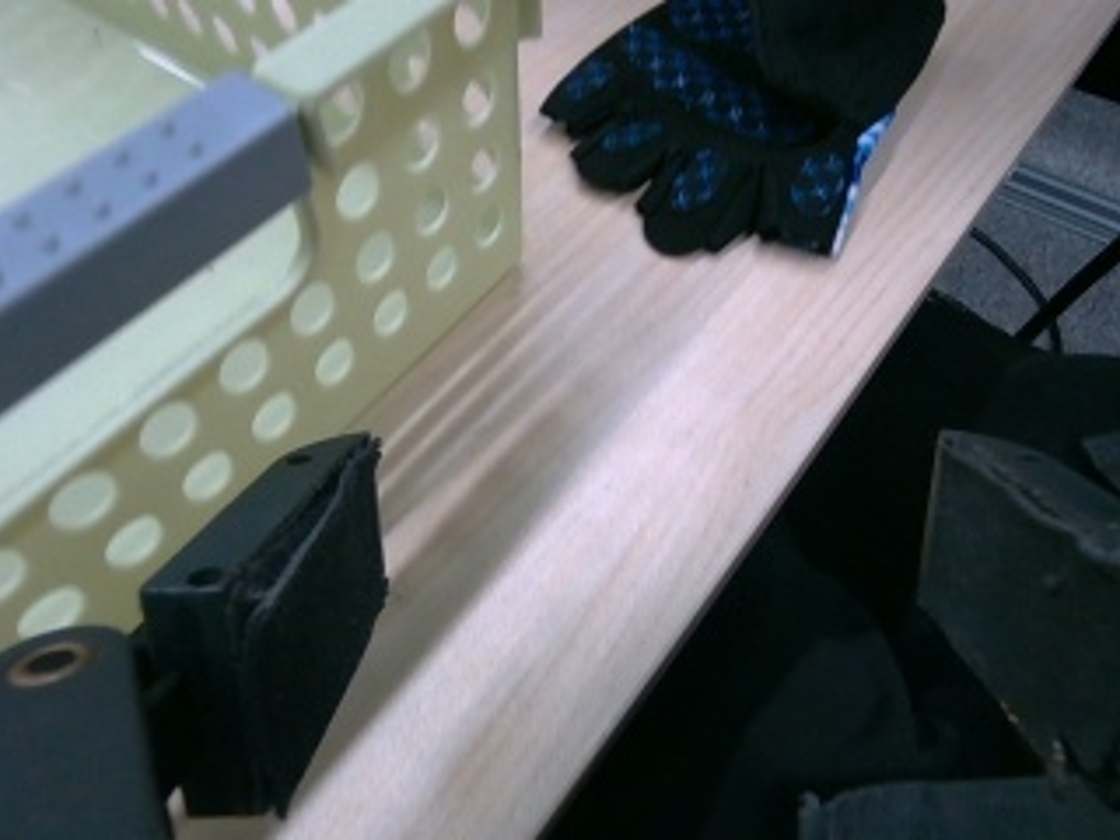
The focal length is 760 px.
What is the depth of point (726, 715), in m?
0.189
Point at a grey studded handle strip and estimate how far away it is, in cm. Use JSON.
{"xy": [8, 299], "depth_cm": 7.2}
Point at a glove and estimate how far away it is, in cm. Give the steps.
Location: (747, 148)
Endpoints: (565, 127), (883, 127)
Apparent span = 883 - 565 = 318 px
Real span ≈ 8.5 cm
Distance = focal length × real span / apparent span = 760 × 8.5 / 318 = 20.3 cm
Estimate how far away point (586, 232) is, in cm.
19.4
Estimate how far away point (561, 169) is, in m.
0.207
